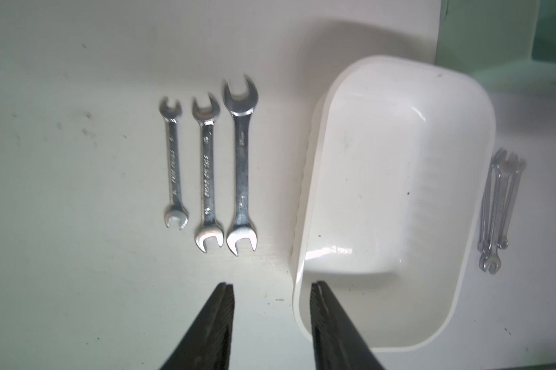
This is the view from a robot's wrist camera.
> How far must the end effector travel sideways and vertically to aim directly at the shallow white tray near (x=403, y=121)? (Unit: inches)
right: 5.8; up: 0.4
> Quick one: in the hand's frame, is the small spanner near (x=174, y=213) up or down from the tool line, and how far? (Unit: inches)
down: 2.5
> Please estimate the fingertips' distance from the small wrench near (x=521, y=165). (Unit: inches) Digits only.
14.7
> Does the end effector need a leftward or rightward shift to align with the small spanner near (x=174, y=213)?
left
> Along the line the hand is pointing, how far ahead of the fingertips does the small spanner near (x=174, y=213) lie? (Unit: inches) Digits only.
5.0
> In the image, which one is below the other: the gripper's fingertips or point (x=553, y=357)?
point (x=553, y=357)
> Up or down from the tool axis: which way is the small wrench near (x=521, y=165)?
down
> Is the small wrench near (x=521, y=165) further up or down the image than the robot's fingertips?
up
